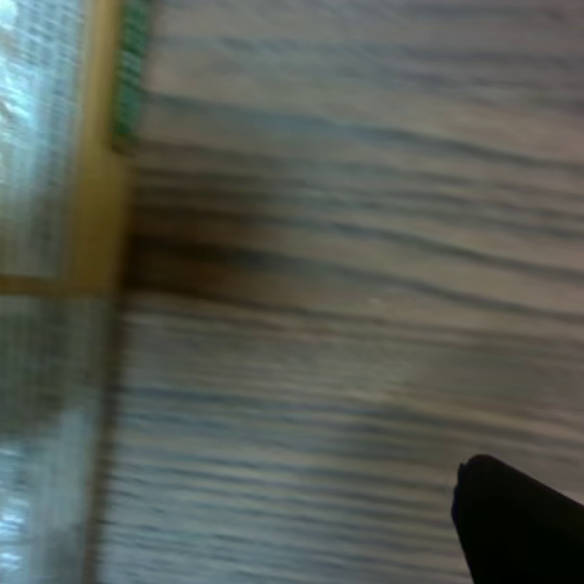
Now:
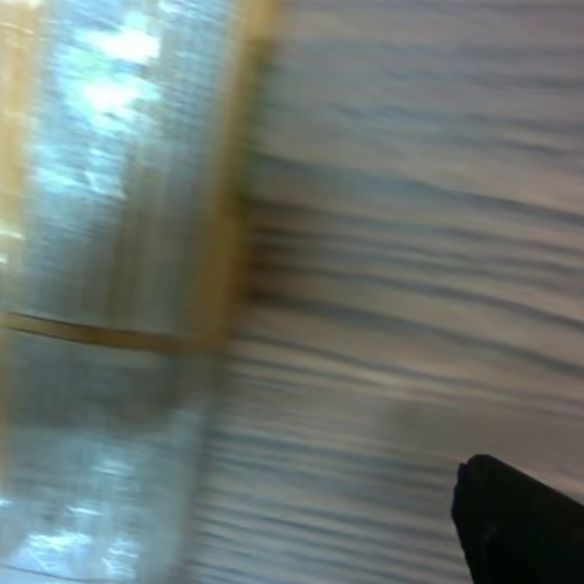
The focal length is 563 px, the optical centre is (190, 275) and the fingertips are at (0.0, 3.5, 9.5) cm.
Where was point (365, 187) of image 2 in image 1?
[255, 122]
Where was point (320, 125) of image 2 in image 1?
[202, 55]
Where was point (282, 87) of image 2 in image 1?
[159, 15]
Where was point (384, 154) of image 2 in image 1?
[275, 89]
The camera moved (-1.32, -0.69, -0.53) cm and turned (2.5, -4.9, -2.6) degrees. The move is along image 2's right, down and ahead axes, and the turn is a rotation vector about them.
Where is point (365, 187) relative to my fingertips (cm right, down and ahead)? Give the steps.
Same point in image 1: (255, 122)
Lens distortion: small
Without the rotation = (255, 122) rotated by (-2.5, 4.9, 2.6) degrees = (310, 150)
Shift in x = 310 - 365 = -55 px
Pixels from centre = 310 - 190 = 120 px
Depth = (focal length * move right - pixels from centre * move ahead) / shift = (563 * (-1.32) - 120 * (-0.53)) / (-55) = (-743.16 - (-63.6)) / (-55) = -679.56 / (-55) = 12.4 cm
Right of the camera = (x - centre x) * depth / focal length = (365 - 190) * 12.4 / 563 = 3.9 cm
Down from the camera = (y - centre y) * depth / focal length = (187 - 275) * 12.4 / 563 = -1.9 cm
From the fingertips = (right, down, depth) - fingertips = (3.9, -1.9, 12.4) - (0.0, 3.5, 9.5) = (3.9, -5.4, 2.9) cm
Would the fingertips close on that exact spot? no
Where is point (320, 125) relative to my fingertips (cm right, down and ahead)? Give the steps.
Same point in image 1: (202, 55)
Lens distortion: small
Without the rotation = (202, 55) rotated by (-2.5, 4.9, 2.6) degrees = (259, 83)
Shift in x = 259 - 320 = -61 px
Pixels from centre = 259 - 190 = 69 px
Depth = (focal length * move right - pixels from centre * move ahead) / shift = (563 * (-1.32) - 69 * (-0.53)) / (-61) = (-743.16 - (-36.57)) / (-61) = -706.59 / (-61) = 11.6 cm
Right of the camera = (x - centre x) * depth / focal length = (320 - 190) * 11.6 / 563 = 2.7 cm
Down from the camera = (y - centre y) * depth / focal length = (125 - 275) * 11.6 / 563 = -3.1 cm
From the fingertips = (right, down, depth) - fingertips = (2.7, -3.1, 11.6) - (0.0, 3.5, 9.5) = (2.7, -6.6, 2.1) cm
Would the fingertips close on that exact spot? no
